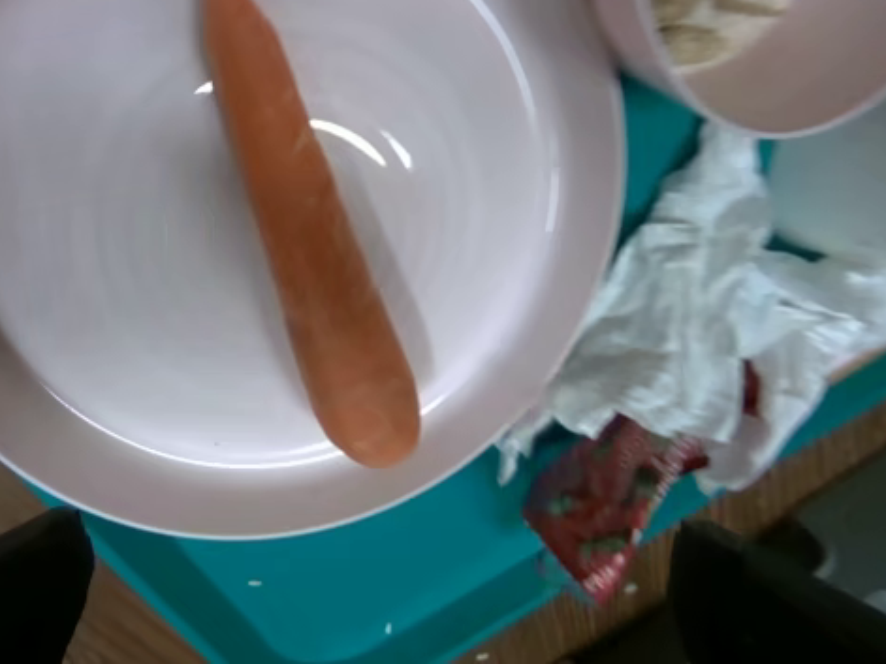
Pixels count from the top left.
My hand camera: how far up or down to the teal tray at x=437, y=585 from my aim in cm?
14.9 cm down
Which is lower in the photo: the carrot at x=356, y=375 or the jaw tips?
the jaw tips
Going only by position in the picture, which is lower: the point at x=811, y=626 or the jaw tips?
the point at x=811, y=626
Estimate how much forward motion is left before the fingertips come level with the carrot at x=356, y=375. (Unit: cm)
7.7 cm
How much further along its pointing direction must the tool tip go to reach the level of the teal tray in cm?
12.1 cm
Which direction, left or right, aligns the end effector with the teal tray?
right
